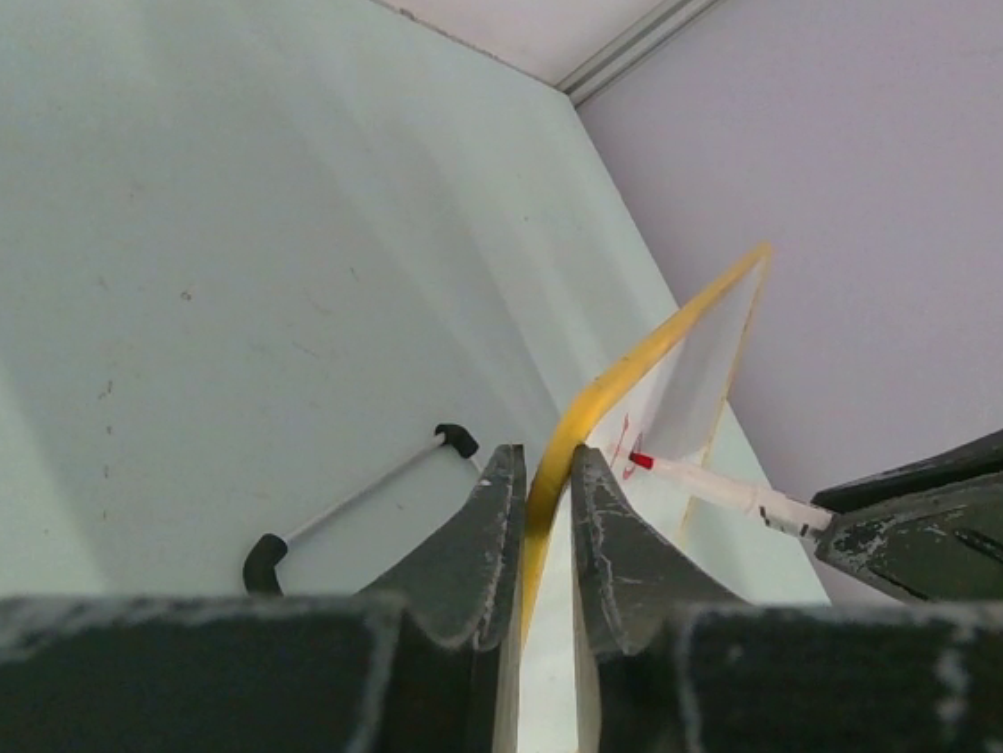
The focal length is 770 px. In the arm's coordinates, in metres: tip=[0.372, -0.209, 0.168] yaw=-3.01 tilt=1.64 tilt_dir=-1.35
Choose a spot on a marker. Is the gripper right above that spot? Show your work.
Marker: pixel (786, 514)
Going straight down, the gripper lands at: (121, 702)
Gap right in the image ≈ 0.087 m
Gap up in the image ≈ 0.032 m
Image right, in the arm's axes = (cos(yaw), sin(yaw)) = (cos(-3.01), sin(-3.01)) = (-0.991, -0.131)
Image up, in the arm's axes = (-sin(yaw), cos(yaw)) = (0.131, -0.991)
Move = gap right * image right + gap up * image up = 0.087 * (-0.991, -0.131) + 0.032 * (0.131, -0.991) = (-0.082, -0.043) m
New position = tip + move = (0.372, -0.209) + (-0.082, -0.043) = (0.290, -0.252) m
Distance to move = sqrt((-0.082)^2 + (-0.043)^2) = 0.093 m
Lined up (within 0.02 m)? 0.093 >= 0.02, so no
